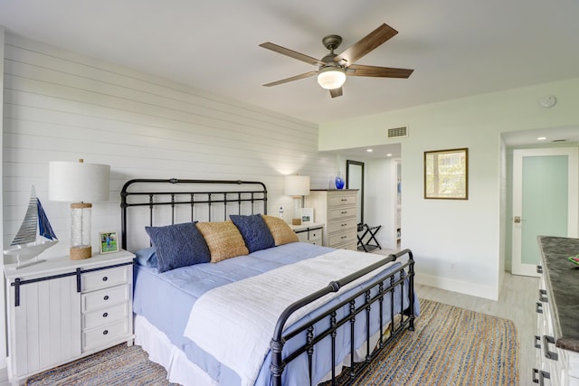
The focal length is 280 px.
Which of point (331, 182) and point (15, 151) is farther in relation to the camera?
point (331, 182)

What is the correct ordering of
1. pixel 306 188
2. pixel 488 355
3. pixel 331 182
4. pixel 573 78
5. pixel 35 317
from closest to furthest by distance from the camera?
pixel 35 317, pixel 488 355, pixel 573 78, pixel 306 188, pixel 331 182

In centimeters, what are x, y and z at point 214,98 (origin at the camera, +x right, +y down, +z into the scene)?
(-98, -125, 363)

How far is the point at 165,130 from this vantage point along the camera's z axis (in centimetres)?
318

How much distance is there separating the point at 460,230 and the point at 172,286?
145 inches

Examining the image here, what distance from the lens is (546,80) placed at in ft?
10.1

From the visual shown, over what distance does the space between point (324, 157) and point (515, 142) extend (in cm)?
307

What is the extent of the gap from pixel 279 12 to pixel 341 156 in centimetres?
421

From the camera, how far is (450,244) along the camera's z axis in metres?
3.90

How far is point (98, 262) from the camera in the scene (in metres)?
2.29

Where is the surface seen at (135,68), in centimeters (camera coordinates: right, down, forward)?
(-161, -131, 288)

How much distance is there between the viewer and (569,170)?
13.9 ft

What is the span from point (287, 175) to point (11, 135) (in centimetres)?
328

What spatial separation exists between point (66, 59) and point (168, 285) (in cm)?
226

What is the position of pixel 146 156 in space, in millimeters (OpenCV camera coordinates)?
(-1581, -399, 3037)

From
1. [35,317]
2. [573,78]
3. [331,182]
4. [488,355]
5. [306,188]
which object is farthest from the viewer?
[331,182]

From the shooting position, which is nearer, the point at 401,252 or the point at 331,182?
the point at 401,252

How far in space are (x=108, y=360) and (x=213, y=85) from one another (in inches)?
117

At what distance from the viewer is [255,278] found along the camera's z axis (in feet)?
7.09

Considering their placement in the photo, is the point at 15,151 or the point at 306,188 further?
the point at 306,188

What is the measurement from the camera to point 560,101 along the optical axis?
3.10m

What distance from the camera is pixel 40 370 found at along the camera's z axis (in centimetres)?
204

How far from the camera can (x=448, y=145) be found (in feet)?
12.7
